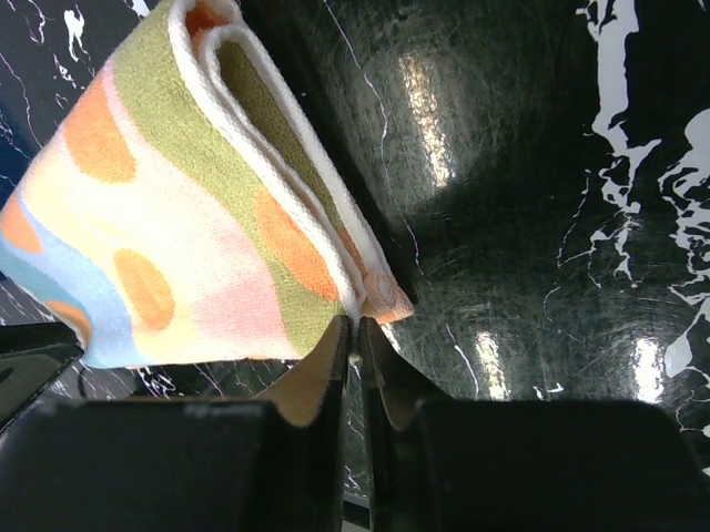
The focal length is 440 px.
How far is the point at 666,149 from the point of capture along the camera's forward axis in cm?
9.9

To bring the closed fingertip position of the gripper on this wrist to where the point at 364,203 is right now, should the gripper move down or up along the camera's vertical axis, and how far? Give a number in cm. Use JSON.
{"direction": "up", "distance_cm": 4.2}

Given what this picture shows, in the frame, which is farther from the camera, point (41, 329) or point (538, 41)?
point (41, 329)

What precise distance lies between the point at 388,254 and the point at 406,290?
1.6 centimetres

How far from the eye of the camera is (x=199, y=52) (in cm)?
11.4

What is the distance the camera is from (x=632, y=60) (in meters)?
0.093

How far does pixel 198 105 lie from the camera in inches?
4.66

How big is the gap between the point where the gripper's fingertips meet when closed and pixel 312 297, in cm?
1.9

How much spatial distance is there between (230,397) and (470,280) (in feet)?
0.680

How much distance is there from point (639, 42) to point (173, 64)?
11.2cm

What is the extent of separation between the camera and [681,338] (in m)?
0.122

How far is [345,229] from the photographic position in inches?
5.69

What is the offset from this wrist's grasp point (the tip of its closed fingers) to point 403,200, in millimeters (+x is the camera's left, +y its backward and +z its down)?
(-16, 9, -42)

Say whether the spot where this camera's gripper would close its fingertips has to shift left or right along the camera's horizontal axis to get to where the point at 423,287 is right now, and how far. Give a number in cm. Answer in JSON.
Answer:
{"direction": "right", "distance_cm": 2.5}

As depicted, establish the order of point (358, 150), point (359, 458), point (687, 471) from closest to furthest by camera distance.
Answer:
point (687, 471)
point (358, 150)
point (359, 458)

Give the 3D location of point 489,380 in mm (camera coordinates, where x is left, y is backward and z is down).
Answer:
(-50, -168, 43)

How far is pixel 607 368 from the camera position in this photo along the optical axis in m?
0.139

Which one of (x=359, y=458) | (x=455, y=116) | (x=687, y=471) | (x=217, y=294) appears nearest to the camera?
(x=687, y=471)

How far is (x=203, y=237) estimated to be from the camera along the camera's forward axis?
16.9 cm

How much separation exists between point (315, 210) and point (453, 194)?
43 millimetres

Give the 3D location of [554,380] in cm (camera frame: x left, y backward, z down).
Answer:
(-6.9, -15.3, 3.9)

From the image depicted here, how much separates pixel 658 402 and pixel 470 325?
0.063 metres

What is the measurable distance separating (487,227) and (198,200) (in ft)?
0.324

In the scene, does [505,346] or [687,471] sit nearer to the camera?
[687,471]

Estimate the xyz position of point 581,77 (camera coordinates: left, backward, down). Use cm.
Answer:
(-5.1, -9.9, -4.5)

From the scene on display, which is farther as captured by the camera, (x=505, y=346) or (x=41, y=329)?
(x=41, y=329)

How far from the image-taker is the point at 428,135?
0.124 m
